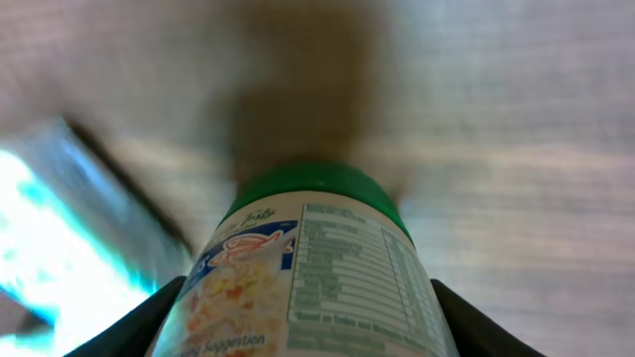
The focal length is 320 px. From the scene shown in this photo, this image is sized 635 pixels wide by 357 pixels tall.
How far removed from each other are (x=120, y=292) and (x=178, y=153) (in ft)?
0.171

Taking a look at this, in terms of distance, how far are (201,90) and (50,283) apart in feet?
0.278

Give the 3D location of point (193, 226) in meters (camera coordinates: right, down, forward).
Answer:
(-0.049, 0.020, 0.132)

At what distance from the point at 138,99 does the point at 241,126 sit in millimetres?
36

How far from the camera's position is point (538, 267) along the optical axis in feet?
0.421

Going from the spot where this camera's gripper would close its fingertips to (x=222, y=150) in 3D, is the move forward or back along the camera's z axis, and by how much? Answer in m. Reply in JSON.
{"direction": "forward", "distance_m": 0.021}

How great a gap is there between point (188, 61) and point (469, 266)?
0.130 meters

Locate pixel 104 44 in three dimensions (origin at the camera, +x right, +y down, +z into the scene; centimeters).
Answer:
(-6.7, -4.3, 10.2)

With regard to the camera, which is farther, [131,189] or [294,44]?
[131,189]

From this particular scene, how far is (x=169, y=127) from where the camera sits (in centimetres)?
11.3

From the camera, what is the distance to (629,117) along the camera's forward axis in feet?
0.327

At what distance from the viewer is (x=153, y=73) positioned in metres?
0.105

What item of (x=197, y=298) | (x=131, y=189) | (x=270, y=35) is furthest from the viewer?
(x=131, y=189)

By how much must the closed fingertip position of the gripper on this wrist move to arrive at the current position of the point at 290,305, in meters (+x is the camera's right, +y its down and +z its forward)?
(-0.004, -0.013, -0.041)

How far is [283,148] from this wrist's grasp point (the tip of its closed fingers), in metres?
0.050

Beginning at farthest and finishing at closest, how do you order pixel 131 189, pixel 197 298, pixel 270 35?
pixel 131 189
pixel 270 35
pixel 197 298

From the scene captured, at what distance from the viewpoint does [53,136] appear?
103mm

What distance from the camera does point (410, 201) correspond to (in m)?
0.119

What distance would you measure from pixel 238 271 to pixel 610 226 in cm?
13.5

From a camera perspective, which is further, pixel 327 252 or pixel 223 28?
pixel 223 28

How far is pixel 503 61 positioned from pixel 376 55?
0.124 feet

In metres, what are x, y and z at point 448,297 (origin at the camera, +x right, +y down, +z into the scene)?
(0.031, 0.028, 0.073)

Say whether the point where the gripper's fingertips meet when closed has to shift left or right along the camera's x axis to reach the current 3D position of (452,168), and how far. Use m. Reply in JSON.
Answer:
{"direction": "right", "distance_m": 0.048}

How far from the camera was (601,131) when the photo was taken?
102mm

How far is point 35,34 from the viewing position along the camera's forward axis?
10.2cm

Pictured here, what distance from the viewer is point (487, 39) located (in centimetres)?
9.3
